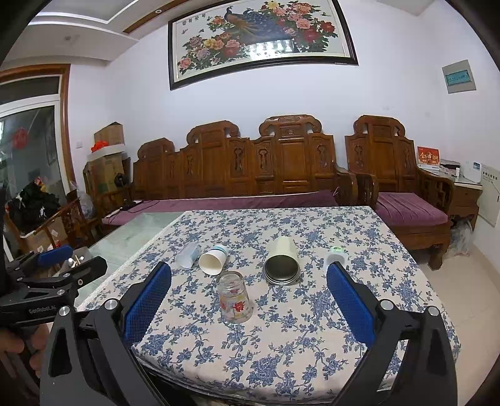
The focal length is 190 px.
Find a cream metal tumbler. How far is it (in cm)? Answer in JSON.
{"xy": [282, 260], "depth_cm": 47.4}
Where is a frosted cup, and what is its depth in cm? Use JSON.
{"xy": [188, 255], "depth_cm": 55.1}
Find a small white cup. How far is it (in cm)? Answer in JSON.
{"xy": [336, 255], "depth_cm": 45.2}
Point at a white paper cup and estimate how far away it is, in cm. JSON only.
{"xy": [213, 260], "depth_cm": 51.7}
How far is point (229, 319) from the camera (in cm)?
35.6
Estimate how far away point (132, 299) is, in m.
0.075
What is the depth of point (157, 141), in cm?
180.8
